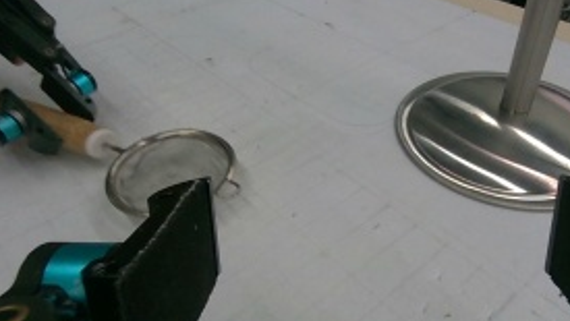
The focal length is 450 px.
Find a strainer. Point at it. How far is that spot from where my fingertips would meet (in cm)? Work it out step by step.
Where the fingertips would meet: pixel (370, 212), depth ≈ 11.2 cm
Strainer: pixel (171, 166), depth ≈ 27.1 cm
Forward = object depth - fingertip depth = 27.1 - 11.2 = 15.9 cm
Right of the fingertips ≈ -10.7 cm
Down from the fingertips ≈ -1.8 cm
Distance = sqrt(forward^2 + right^2 + down^2) = sqrt(15.9^2 + (-10.7)^2 + (-1.8)^2) = 19.2 cm
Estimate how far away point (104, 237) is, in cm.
23.6
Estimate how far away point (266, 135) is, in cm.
29.9
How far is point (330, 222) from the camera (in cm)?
24.1
